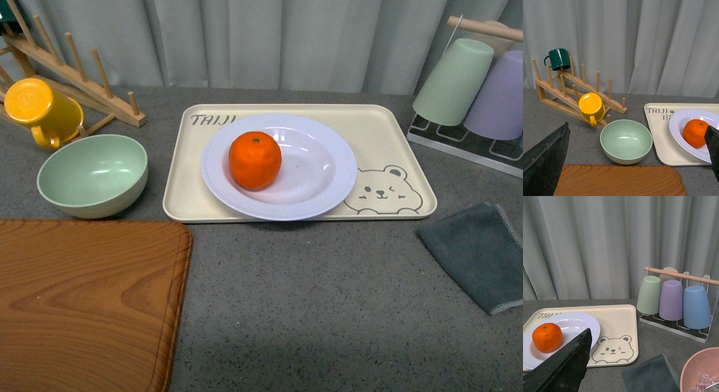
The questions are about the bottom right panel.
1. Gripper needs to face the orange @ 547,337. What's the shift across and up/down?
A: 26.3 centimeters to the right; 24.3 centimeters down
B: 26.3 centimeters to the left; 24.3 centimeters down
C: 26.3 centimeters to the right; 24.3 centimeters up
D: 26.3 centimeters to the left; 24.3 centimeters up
B
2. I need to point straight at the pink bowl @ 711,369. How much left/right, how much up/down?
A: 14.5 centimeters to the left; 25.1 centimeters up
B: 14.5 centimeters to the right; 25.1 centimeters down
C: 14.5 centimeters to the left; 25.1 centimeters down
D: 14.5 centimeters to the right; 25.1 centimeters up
B
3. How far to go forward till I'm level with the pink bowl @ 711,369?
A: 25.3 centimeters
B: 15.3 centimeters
B
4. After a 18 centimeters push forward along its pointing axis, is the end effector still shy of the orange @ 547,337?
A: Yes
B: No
A
